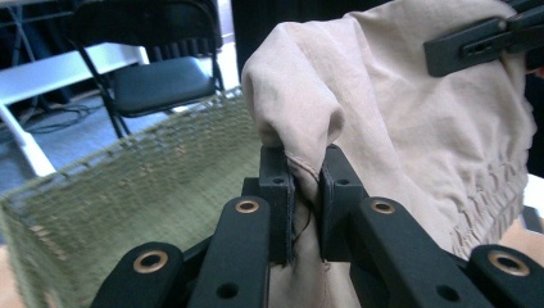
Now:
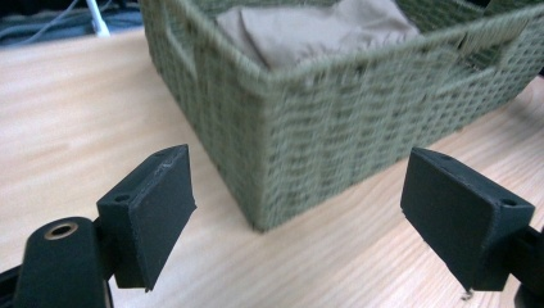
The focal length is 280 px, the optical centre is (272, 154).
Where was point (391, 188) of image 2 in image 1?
out of view
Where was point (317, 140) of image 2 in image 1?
out of view
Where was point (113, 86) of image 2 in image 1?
out of view
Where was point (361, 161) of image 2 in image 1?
out of view
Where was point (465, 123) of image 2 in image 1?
hidden
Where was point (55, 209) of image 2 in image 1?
out of view
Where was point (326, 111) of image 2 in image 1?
out of view
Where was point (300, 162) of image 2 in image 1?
out of view
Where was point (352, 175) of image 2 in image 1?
out of view
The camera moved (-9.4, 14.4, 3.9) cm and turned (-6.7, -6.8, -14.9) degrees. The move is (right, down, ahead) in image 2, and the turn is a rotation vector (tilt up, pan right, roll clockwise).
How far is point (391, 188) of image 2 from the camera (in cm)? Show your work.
Same point in image 1: out of view, so can't triangulate
Estimated depth ≈ 23.3 cm
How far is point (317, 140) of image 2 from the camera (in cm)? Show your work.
Same point in image 1: out of view, so can't triangulate
Estimated depth ≈ 15.8 cm
